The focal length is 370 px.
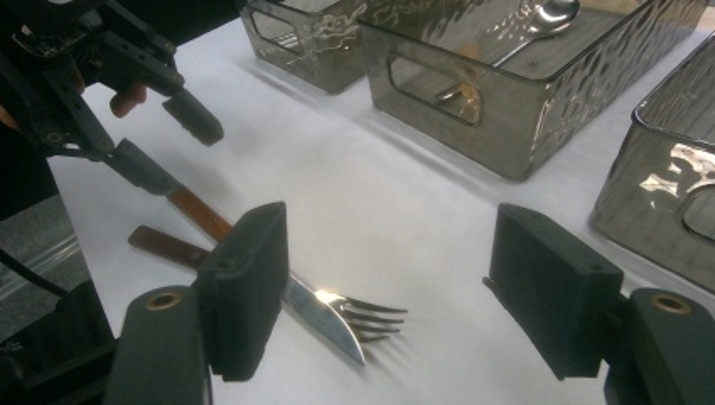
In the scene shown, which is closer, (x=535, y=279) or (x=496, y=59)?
(x=535, y=279)

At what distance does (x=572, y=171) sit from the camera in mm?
241

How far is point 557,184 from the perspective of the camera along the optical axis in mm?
236

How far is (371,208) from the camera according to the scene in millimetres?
248

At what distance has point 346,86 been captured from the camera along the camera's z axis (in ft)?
1.15

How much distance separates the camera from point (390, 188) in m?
0.26

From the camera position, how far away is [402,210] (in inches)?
9.58

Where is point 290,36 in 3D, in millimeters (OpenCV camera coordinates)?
(-62, -156, 342)

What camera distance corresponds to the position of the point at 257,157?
305 mm

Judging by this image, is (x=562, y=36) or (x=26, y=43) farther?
(x=562, y=36)

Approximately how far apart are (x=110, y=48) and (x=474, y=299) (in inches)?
10.16

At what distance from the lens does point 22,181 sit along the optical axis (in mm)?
1147

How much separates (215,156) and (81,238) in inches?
4.59

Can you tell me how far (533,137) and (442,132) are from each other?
0.228 feet

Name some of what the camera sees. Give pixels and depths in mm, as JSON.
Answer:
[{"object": "bins", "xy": [506, 93], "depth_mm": 201}, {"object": "fork tines", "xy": [371, 319], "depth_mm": 197}]

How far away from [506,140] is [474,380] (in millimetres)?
136

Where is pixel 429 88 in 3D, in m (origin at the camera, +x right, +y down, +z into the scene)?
(0.054, -0.086, 0.275)

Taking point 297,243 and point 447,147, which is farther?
point 447,147
